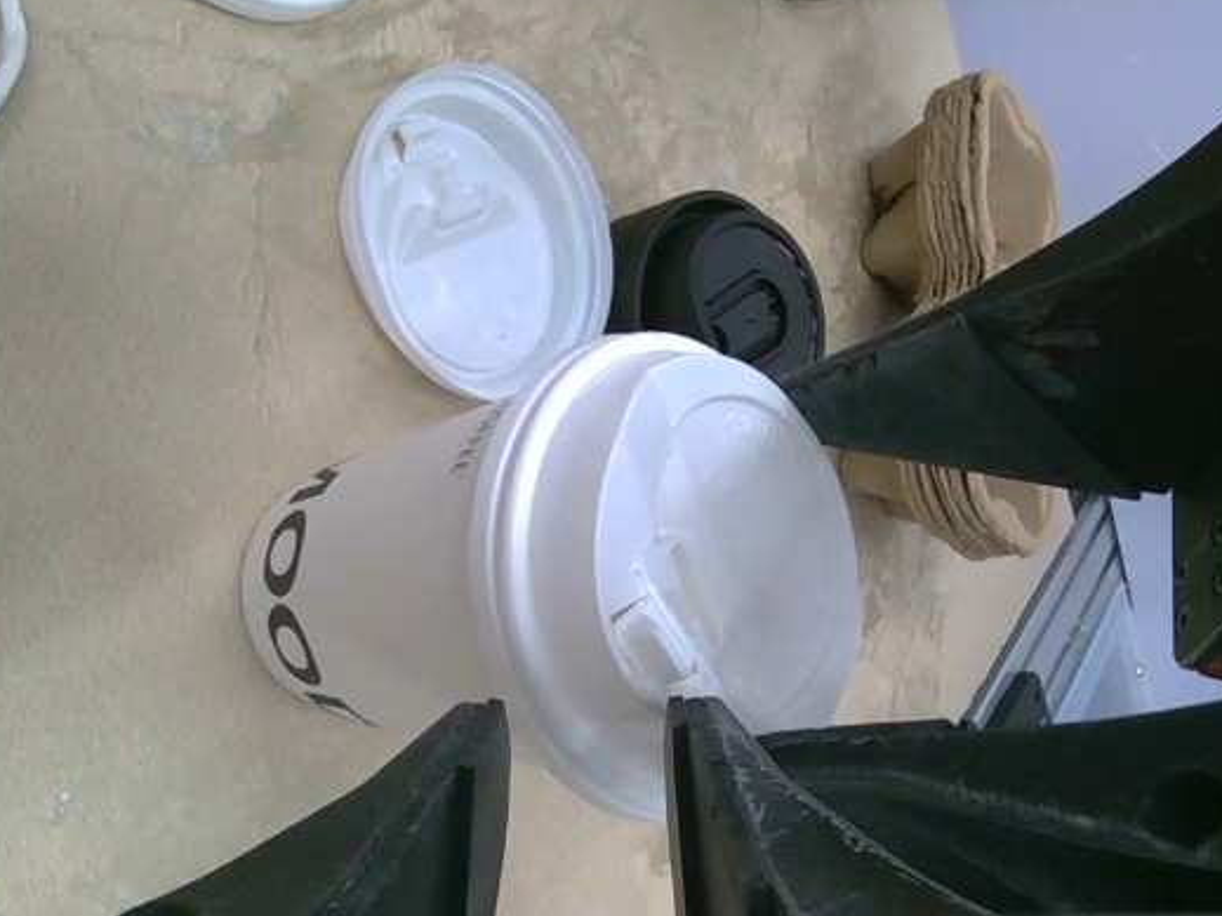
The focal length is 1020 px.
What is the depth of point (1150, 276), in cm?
15.5
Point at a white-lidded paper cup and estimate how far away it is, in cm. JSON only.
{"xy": [575, 561], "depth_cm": 15.2}
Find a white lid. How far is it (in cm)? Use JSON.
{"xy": [472, 215], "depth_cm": 28.8}
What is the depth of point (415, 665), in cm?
18.2
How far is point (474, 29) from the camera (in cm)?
30.2
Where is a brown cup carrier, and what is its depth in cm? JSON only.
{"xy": [964, 180], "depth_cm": 42.3}
